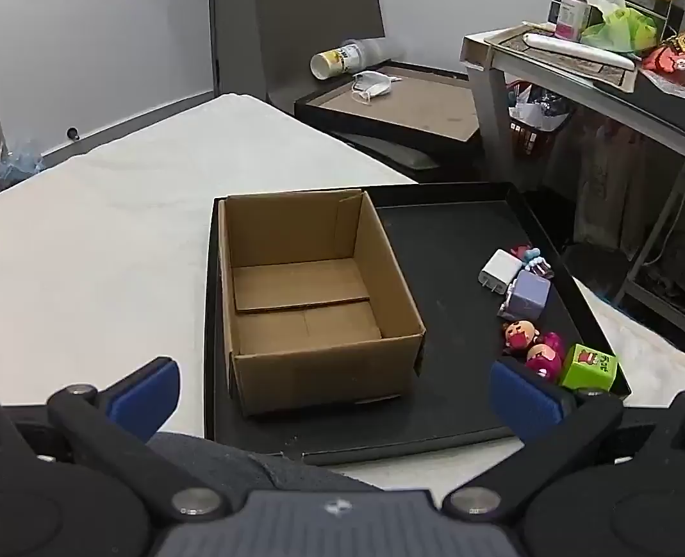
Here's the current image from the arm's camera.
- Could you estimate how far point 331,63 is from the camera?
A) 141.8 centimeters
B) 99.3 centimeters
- B
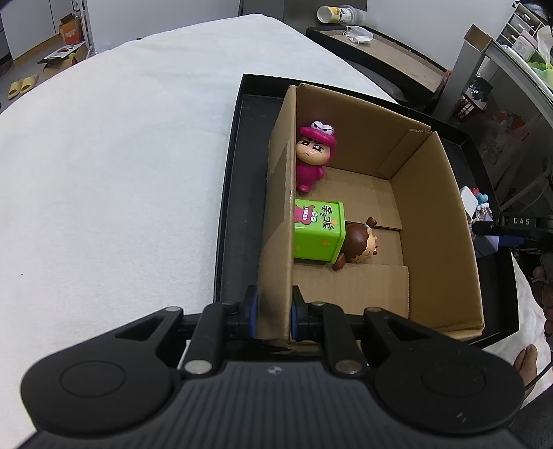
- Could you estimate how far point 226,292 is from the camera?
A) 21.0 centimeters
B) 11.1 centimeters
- A
